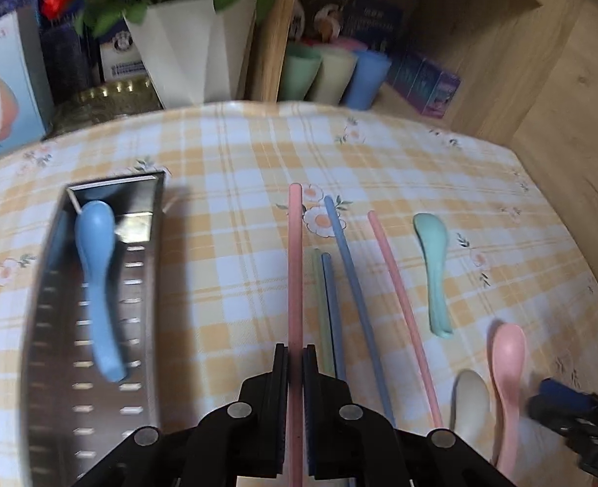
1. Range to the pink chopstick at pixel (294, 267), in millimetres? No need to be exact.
183 mm.
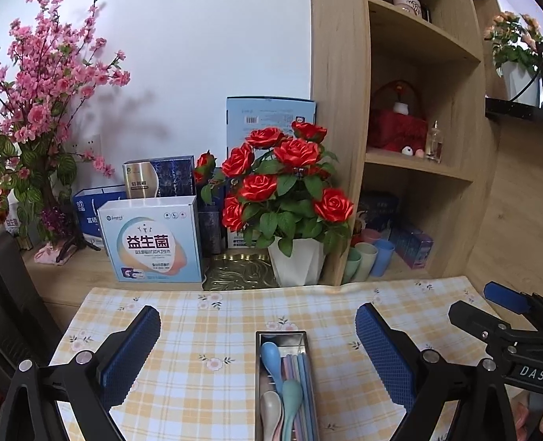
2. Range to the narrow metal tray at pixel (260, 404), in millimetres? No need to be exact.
289 mm.
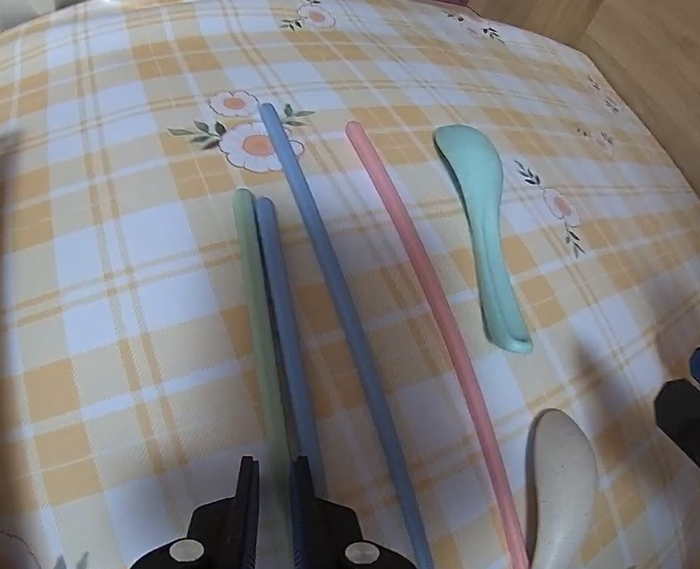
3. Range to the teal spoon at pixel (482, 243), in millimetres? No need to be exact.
194 mm.
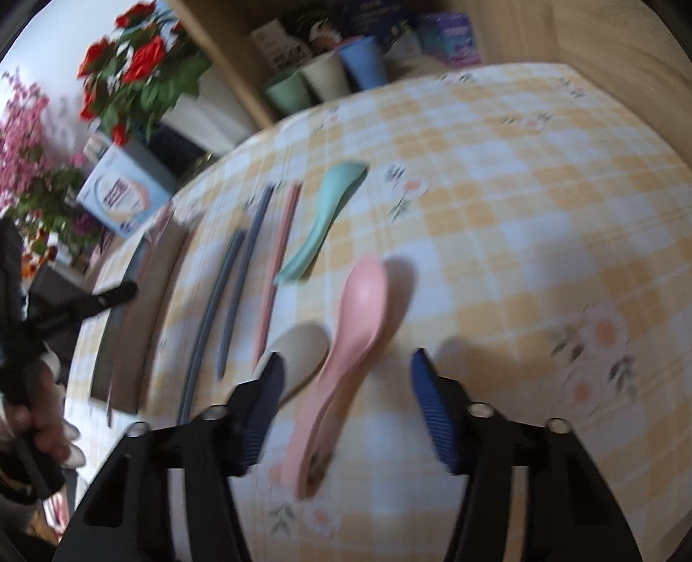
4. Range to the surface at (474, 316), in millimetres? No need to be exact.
141 mm.
